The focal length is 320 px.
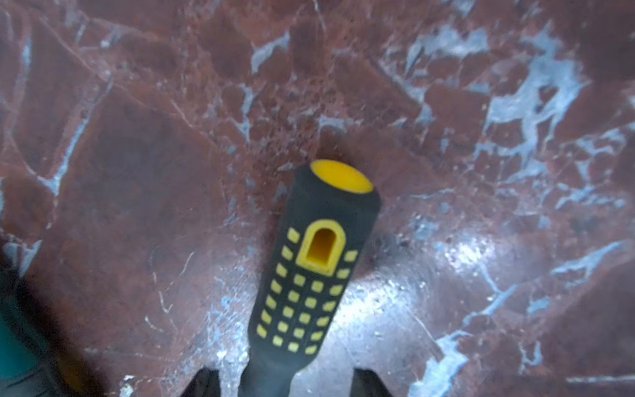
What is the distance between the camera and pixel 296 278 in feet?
0.299

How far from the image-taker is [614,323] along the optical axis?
12.4cm

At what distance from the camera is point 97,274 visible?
0.123 metres

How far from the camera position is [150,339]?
131mm

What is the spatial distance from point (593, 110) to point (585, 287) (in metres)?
0.055

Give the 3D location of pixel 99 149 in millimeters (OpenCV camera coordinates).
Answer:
(-78, -16, 108)

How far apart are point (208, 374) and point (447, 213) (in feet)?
0.287

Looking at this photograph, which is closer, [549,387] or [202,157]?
[202,157]

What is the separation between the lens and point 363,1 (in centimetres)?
9.5

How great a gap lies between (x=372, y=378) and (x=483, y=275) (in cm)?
5.5

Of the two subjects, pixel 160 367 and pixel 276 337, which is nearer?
pixel 276 337

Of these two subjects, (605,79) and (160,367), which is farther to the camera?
(160,367)

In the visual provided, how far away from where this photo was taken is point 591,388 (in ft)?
0.434

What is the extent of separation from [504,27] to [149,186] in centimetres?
12.1

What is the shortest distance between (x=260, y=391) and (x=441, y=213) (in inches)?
3.29

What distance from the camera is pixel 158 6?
95mm

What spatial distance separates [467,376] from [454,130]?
0.089 metres

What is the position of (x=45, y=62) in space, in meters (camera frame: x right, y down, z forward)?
(-0.092, -0.043, 0.100)

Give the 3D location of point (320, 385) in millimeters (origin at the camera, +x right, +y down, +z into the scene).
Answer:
(0, 72, 135)

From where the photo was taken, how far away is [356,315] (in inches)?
4.94

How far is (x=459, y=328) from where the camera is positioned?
0.414 feet
